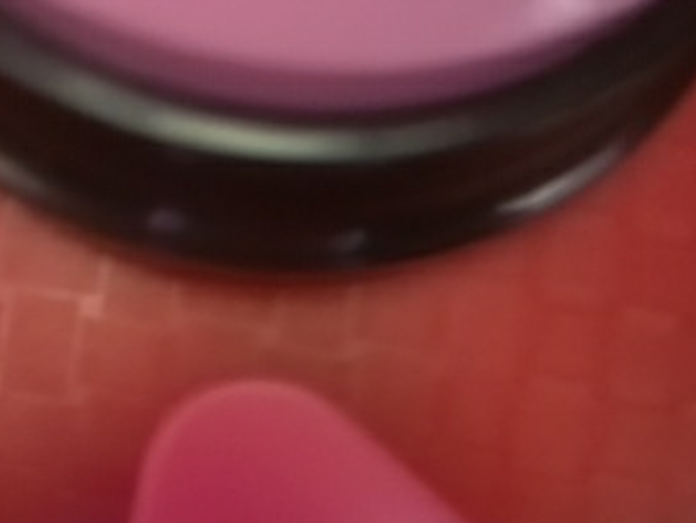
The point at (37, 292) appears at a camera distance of 8 centimetres.
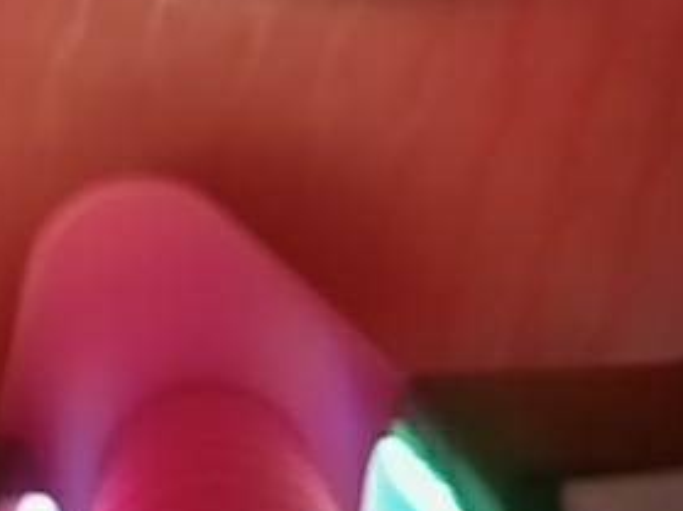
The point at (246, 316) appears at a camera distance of 8 centimetres.
